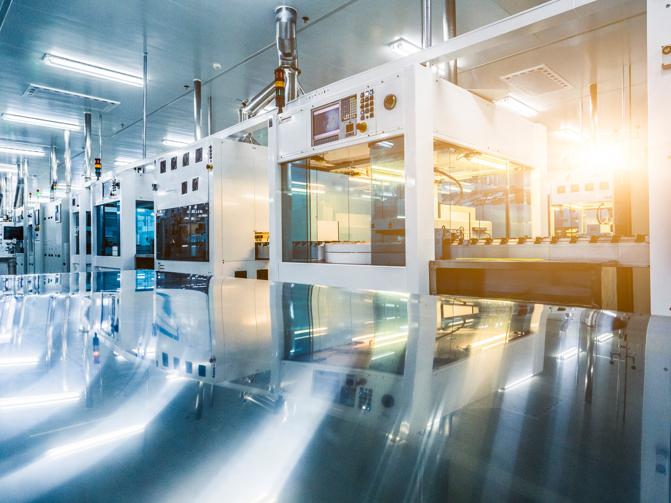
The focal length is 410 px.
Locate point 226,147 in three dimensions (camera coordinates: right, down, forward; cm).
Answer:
(-129, -123, 483)

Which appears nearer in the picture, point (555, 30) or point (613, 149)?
point (555, 30)

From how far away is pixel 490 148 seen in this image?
145 inches

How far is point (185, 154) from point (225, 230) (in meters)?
1.22

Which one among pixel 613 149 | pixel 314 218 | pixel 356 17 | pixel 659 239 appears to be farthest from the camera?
pixel 613 149

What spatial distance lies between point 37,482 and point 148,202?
6.69m

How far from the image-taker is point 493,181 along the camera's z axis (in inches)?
172

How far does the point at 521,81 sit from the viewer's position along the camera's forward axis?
628 centimetres

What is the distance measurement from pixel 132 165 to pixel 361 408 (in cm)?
671

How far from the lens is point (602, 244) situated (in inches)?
95.1

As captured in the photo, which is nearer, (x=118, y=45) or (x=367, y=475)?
(x=367, y=475)

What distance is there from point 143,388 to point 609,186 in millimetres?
6109

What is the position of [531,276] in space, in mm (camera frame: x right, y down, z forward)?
(1340, 169, 2794)

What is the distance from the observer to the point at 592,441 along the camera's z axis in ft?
1.14

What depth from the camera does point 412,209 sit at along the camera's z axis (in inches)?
112

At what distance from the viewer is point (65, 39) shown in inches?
209

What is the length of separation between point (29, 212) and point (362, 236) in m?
11.8

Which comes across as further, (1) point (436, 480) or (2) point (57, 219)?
(2) point (57, 219)

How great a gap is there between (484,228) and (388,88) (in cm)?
215

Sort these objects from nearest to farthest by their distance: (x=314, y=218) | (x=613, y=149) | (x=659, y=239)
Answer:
(x=659, y=239) → (x=314, y=218) → (x=613, y=149)

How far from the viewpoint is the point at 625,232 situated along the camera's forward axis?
2.56 metres

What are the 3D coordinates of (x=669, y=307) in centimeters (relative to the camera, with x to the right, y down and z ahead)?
(165, 28, 202)

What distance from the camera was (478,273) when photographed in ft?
10.0
